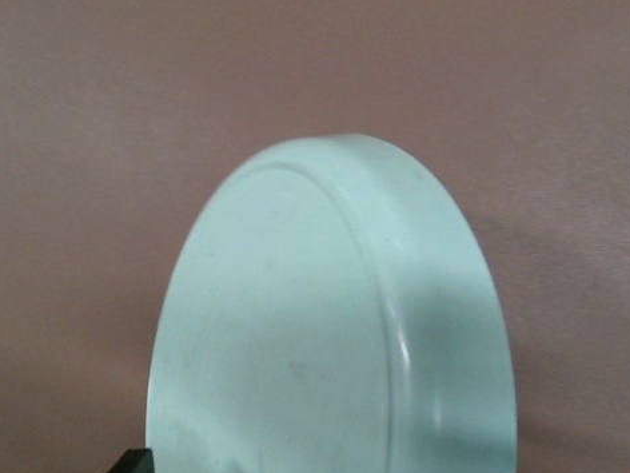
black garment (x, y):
Not in this picture.
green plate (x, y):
[312, 334]
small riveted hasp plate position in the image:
Not in this picture.
